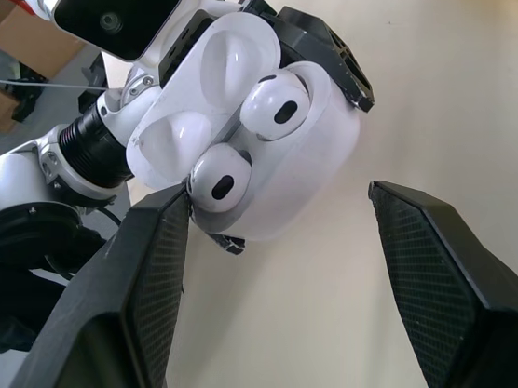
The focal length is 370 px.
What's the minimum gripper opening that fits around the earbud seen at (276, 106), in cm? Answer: about 1.6 cm
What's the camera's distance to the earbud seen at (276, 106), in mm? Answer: about 96 mm
